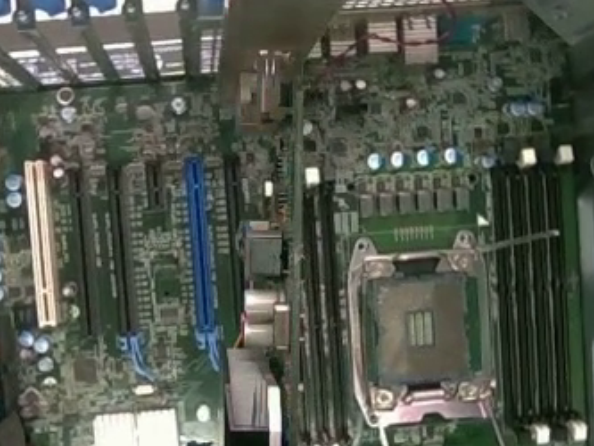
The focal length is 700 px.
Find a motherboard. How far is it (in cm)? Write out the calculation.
Position in the image: (405, 286)
Edge pixels: (7, 316), (577, 282)
Apparent size = sqrt((577 - 7)**2 + (316 - 282)**2) = 571 px
Physical size ~ 31.0 cm
Depth = focal length * physical size / apparent size = 700 * 31.0 / 571 = 38.0 cm
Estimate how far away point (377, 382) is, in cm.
38.0
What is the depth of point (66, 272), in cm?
37.4
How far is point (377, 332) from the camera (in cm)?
38.0
